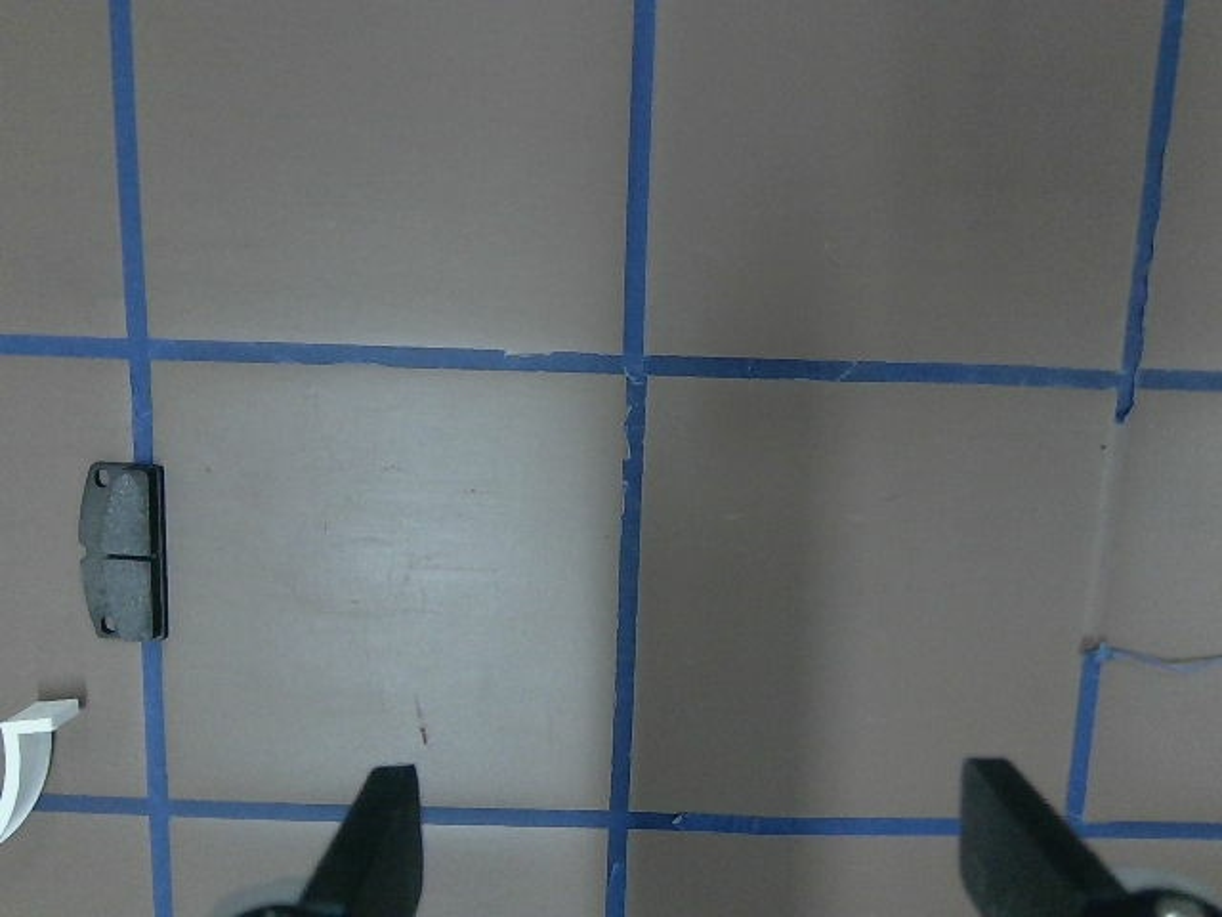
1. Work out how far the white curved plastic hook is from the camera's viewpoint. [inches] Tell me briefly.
Maybe 17.2 in.
